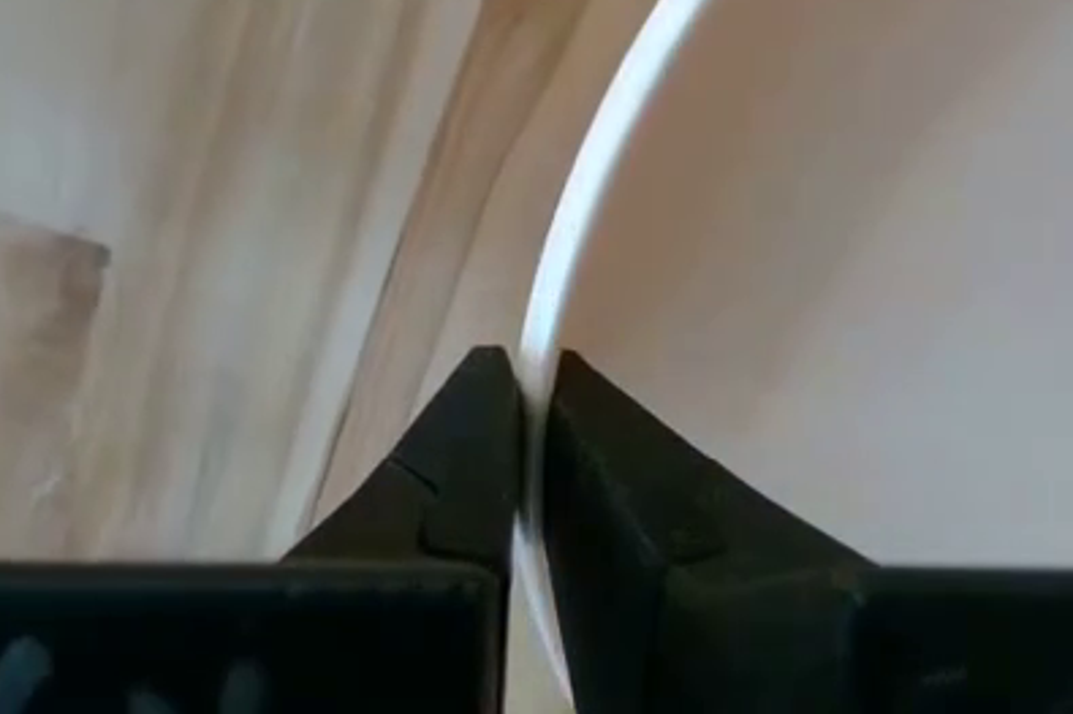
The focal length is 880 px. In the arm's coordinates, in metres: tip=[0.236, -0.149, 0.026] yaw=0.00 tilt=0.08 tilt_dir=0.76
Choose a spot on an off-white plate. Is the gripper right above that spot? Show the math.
Off-white plate: pixel (930, 253)
Spot straight below the gripper: (495, 276)
Offset right in the picture ≈ 0.055 m
Offset up in the picture ≈ 0.014 m
Picture right, in the arm's axes = (cos(yaw), sin(yaw)) = (cos(0.00), sin(0.00)) = (1.000, 0.000)
Picture up, in the arm's axes = (-sin(yaw), cos(yaw)) = (0.000, 1.000)
Move = offset right × picture right + offset up × picture up = 0.055 × (1.000, 0.000) + 0.014 × (0.000, 1.000) = (0.055, 0.014) m
Target = tip + move = (0.236, -0.149) + (0.055, 0.014) = (0.291, -0.135) m
Distance to move = √(0.055² + 0.014²) = 0.057 m
Lined up (within 0.02 m)? 0.057 ≥ 0.02, so no
